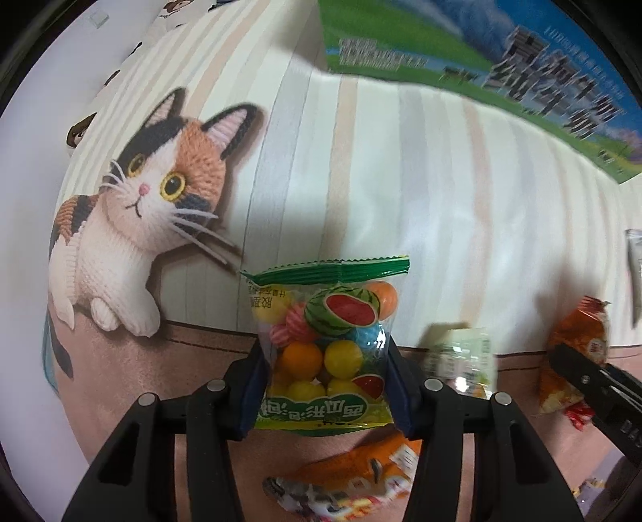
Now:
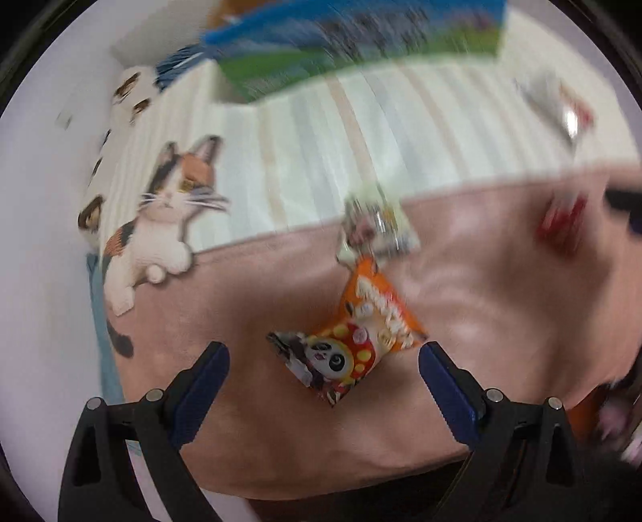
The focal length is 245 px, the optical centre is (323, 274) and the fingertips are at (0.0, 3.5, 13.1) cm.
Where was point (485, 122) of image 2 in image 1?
[596, 267]
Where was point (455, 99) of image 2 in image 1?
[586, 224]
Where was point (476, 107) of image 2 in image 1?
[595, 243]
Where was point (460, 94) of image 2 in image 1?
[591, 219]
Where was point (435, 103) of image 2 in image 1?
[572, 217]
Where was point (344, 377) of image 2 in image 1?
out of view
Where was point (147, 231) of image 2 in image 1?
[101, 236]
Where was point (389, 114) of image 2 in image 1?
[529, 207]
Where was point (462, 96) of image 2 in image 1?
[591, 222]
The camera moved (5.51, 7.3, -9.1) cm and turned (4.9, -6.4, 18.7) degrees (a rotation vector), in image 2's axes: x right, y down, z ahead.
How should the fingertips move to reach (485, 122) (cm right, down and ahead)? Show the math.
In image 1: (596, 267)
Lens distortion: too large to triangulate
Estimated depth ≈ 16.2 cm
Right of the camera ≈ 15.5 cm
Down from the camera ≈ -14.5 cm
Offset = (right, down, depth) - fingertips = (15.5, -14.5, 16.2) - (0.0, 3.5, 13.1) = (15.5, -18.0, 3.1) cm
Would the fingertips close on that exact spot? no
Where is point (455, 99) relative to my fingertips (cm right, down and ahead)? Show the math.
In image 1: (586, 224)
Lens distortion: too large to triangulate
Estimated depth ≈ 17.0 cm
Right of the camera ≈ 13.0 cm
Down from the camera ≈ -17.2 cm
Offset = (right, down, depth) - fingertips = (13.0, -17.2, 17.0) - (0.0, 3.5, 13.1) = (13.0, -20.7, 3.9) cm
Would the fingertips close on that exact spot? no
